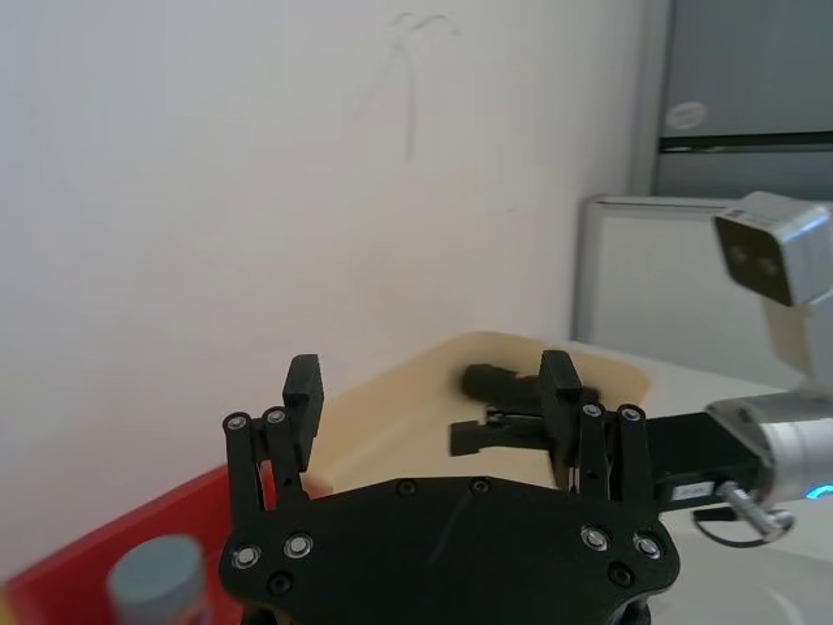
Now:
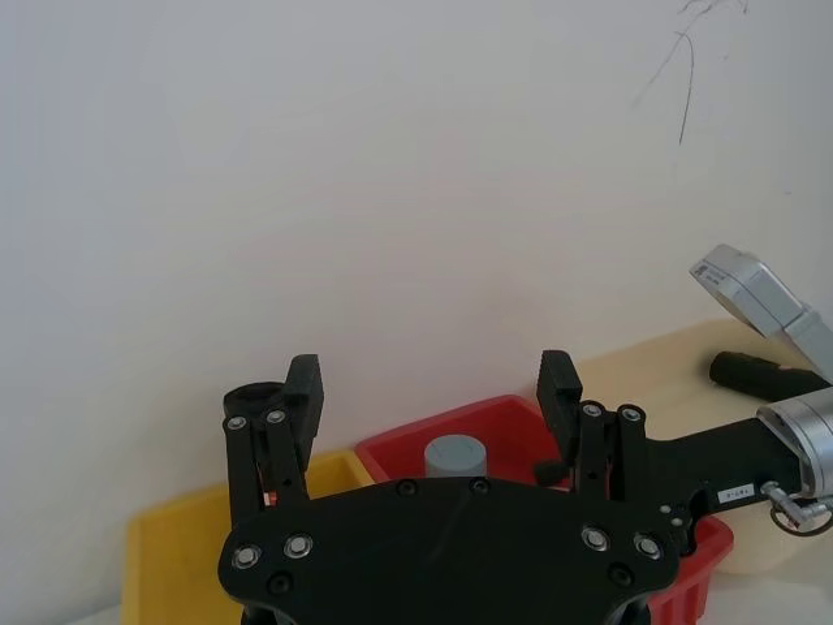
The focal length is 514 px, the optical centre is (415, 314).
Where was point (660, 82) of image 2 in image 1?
[381, 93]
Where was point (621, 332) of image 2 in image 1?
[370, 360]
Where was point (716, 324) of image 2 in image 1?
[468, 338]
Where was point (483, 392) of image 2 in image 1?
[207, 459]
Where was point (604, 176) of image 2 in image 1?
[330, 193]
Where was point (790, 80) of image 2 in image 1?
[502, 104]
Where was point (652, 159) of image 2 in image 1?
[382, 175]
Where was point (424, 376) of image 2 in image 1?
[115, 459]
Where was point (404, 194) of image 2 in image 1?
[41, 219]
